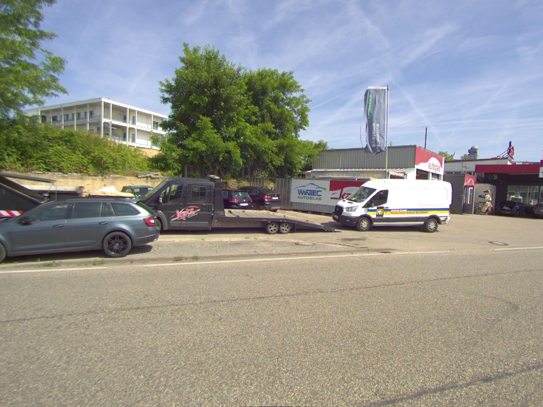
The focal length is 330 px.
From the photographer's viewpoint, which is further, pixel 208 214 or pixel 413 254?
pixel 208 214

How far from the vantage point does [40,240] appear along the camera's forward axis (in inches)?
318

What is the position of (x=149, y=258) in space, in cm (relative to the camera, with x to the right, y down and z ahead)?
(-309, 134, 855)

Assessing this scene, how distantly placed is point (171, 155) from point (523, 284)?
19026 mm

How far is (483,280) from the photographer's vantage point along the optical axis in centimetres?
684

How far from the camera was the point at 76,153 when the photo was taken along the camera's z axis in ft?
55.2

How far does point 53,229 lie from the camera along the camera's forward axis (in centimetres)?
817

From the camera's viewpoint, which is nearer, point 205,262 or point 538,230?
point 205,262

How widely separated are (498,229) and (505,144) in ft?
79.3

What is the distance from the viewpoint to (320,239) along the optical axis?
12.5 metres

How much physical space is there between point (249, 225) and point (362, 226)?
5387mm

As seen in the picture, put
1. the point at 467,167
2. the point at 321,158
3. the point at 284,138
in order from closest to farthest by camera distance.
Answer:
the point at 284,138 < the point at 321,158 < the point at 467,167

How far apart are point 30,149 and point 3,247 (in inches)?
372

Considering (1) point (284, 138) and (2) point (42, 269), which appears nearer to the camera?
(2) point (42, 269)

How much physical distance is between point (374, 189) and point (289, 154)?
11814 millimetres

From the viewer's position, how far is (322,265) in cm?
812

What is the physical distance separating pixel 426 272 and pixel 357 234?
271 inches

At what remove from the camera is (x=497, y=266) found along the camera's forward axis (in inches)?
336

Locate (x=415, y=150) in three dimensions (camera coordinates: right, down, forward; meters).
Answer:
(10.44, -3.71, 24.05)

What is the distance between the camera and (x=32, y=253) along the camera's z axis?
8.86 metres

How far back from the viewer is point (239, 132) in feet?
75.4

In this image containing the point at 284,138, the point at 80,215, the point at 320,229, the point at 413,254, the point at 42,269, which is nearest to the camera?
the point at 42,269

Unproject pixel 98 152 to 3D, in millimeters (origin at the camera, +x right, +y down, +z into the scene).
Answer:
(-8867, -2506, 17390)
